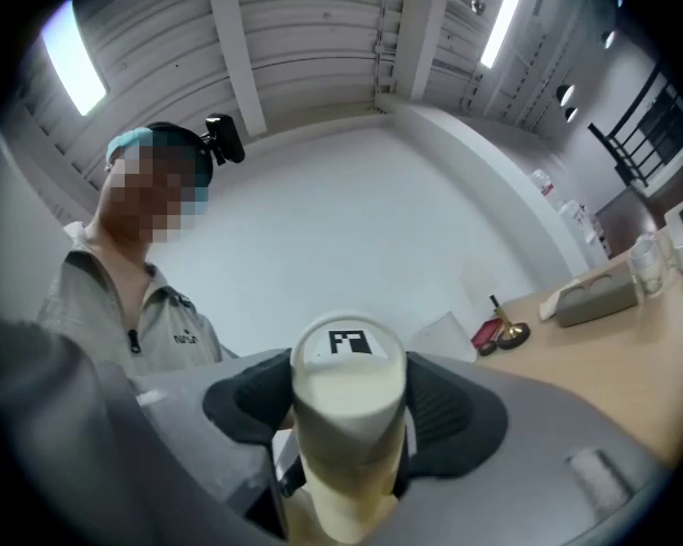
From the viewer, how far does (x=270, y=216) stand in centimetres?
88.9

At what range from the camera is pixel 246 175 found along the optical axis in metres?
1.034

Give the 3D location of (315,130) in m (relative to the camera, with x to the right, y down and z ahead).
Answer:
(-0.223, -1.172, 1.138)

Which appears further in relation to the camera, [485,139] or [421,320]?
[485,139]

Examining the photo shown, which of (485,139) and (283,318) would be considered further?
(485,139)

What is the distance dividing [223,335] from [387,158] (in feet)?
4.962

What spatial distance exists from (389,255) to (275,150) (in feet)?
4.041

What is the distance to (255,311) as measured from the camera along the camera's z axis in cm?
70.3

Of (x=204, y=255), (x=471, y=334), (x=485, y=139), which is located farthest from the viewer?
(x=485, y=139)

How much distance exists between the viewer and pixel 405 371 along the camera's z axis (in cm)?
8.0

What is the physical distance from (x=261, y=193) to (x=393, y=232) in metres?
0.848

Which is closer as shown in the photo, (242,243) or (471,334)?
(471,334)

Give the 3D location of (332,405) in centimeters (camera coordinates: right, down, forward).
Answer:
(-0.5, 6.6, 7.2)

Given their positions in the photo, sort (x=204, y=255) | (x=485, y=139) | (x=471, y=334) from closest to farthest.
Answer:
1. (x=471, y=334)
2. (x=204, y=255)
3. (x=485, y=139)

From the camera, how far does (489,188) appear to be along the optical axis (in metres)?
0.875

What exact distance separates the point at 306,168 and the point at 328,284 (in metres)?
0.841

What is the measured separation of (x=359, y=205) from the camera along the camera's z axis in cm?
91.9

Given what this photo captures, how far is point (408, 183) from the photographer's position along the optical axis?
3.284 ft

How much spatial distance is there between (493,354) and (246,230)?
4.132 feet

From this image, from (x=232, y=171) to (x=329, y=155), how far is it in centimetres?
76.5

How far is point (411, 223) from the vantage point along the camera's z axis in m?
0.881

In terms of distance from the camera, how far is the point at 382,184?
0.989 m

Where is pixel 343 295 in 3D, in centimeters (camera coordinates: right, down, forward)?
(1.0, 10.0, 73.4)
